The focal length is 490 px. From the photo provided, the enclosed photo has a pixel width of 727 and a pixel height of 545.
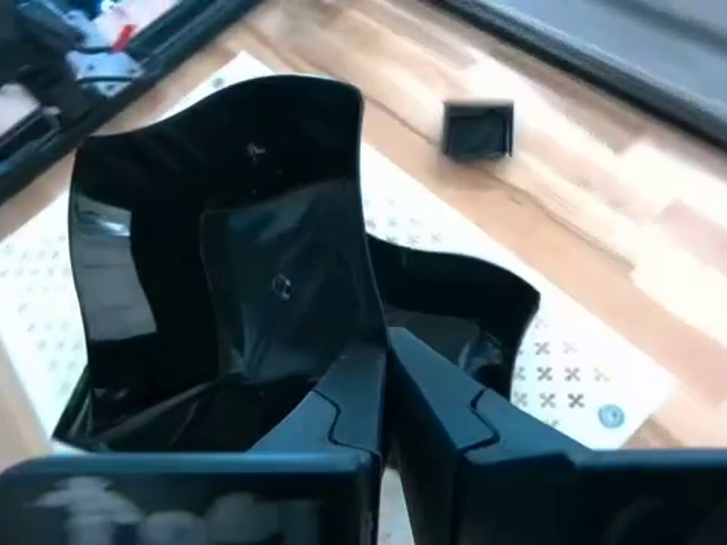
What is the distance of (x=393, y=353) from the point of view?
0.092 metres

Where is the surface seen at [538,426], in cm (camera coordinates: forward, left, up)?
(6.5, -2.3, -2.0)

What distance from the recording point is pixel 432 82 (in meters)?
0.498

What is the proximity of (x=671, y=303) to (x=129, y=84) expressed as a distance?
22.88 inches

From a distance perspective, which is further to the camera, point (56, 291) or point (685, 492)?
point (56, 291)

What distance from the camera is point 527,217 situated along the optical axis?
418 mm

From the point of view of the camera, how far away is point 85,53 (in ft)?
1.773

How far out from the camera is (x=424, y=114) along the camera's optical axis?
0.483 metres

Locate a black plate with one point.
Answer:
(230, 273)

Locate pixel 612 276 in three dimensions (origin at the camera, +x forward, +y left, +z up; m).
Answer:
(0.384, -0.191, -0.003)

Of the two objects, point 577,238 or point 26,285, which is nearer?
point 26,285

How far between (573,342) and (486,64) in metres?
0.369

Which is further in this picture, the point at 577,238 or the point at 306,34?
the point at 306,34

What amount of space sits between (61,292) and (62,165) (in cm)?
34.0

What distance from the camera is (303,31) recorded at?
1.864 ft

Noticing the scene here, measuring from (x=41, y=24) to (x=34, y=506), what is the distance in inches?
22.40

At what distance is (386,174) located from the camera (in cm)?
27.3

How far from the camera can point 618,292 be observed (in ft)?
1.240
